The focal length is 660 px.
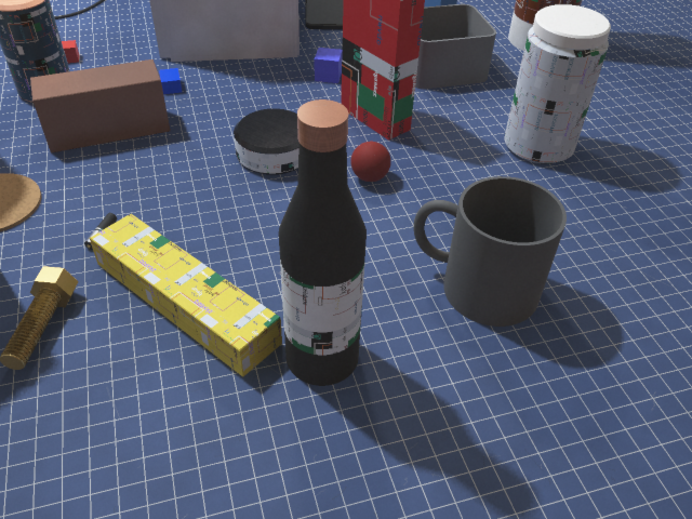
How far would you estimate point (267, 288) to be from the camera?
0.60m

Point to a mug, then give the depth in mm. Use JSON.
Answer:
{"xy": [491, 264], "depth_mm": 530}

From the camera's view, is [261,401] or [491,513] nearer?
[491,513]

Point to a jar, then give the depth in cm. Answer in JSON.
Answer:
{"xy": [556, 82], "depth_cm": 67.4}

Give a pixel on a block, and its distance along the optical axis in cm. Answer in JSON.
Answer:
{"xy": [100, 105], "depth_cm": 72.3}

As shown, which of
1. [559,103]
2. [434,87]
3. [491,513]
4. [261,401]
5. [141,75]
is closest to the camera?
[491,513]

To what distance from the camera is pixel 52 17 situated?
76.8 cm

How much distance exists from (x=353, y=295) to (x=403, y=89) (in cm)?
35.1

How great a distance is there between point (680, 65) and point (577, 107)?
33.7 cm

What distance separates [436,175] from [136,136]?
0.34 m

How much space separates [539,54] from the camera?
66.9cm

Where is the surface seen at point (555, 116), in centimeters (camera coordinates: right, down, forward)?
(22.0, -15.1, 69.9)

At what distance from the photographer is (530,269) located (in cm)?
53.0

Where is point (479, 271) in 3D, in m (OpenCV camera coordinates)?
(0.109, 0.010, 0.541)

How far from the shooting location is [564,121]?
27.73 inches

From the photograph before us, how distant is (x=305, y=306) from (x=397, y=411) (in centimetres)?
11.9

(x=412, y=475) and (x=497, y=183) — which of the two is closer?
(x=412, y=475)

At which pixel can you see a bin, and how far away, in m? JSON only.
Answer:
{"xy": [457, 53], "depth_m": 0.835}

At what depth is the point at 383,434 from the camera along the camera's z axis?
499 mm

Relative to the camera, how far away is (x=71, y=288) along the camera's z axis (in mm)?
572

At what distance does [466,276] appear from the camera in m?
0.56
